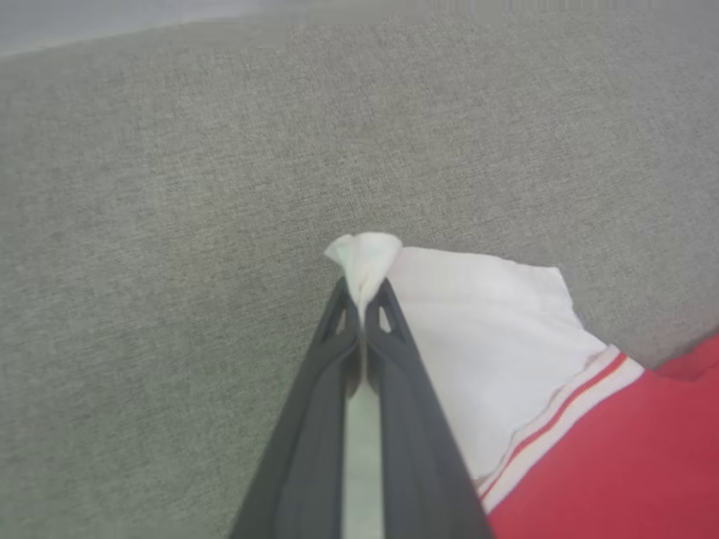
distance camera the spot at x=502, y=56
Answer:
It's roughly 199mm from the lens.
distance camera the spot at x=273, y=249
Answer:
It's roughly 159mm from the lens.
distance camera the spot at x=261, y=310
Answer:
It's roughly 154mm from the lens.
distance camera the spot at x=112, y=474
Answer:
It's roughly 138mm from the lens.
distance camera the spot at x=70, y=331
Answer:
It's roughly 144mm from the lens.
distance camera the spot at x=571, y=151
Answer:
It's roughly 189mm from the lens.
